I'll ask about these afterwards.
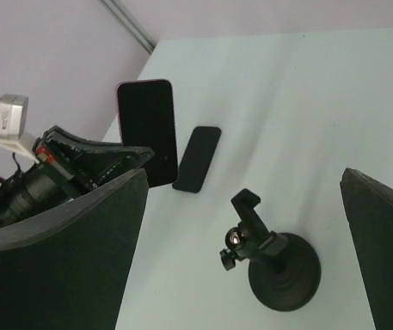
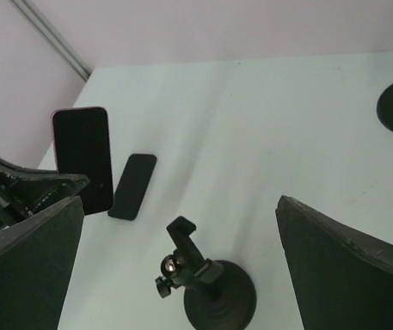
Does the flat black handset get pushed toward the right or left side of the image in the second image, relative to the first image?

left

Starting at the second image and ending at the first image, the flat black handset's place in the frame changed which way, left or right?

right

